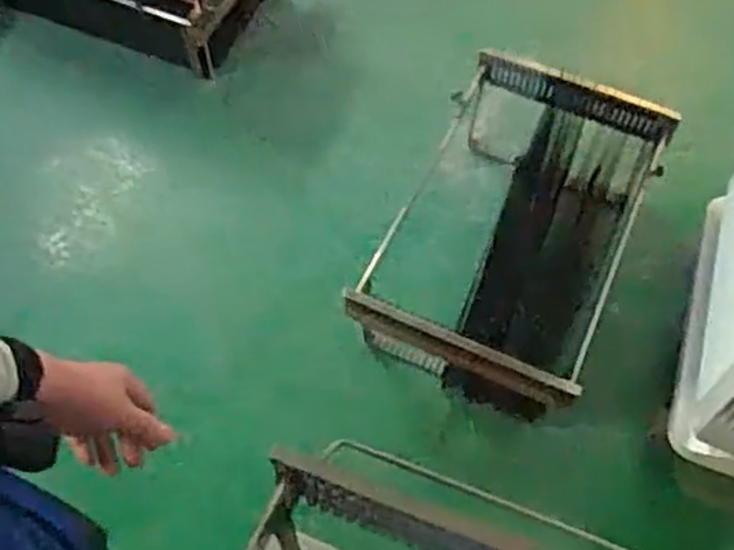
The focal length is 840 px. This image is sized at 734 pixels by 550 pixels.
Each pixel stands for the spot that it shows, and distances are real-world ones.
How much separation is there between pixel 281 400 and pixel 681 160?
1177 millimetres

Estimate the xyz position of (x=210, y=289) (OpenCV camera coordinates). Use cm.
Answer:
(-34.1, 3.1, 184.1)

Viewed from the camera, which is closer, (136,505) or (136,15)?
(136,505)

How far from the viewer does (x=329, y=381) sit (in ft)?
5.65

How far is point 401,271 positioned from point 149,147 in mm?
680

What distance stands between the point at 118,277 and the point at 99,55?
0.61m

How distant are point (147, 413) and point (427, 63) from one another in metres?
1.73

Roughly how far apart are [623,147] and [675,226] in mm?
392

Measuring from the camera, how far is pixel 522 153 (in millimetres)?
1960

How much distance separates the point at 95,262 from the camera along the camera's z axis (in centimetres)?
184.7

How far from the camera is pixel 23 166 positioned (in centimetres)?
196.0

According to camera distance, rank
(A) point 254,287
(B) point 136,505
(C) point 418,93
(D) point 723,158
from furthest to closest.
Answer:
1. (C) point 418,93
2. (D) point 723,158
3. (A) point 254,287
4. (B) point 136,505

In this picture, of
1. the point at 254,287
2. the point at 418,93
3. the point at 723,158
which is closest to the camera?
the point at 254,287

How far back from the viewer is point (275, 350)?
1.77 metres

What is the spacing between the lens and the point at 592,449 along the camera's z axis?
165.8cm

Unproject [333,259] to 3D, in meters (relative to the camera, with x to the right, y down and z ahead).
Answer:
(-0.075, -0.035, 1.879)

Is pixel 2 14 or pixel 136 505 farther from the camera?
pixel 2 14

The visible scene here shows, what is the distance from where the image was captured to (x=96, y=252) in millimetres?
1861

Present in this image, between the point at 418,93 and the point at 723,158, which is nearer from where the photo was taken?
the point at 723,158

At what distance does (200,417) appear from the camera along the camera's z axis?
168.6cm

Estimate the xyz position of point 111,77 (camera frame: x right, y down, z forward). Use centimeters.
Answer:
(-62.4, -48.5, 207.7)

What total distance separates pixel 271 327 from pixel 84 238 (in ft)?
1.54

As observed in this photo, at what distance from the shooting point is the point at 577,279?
5.944 ft
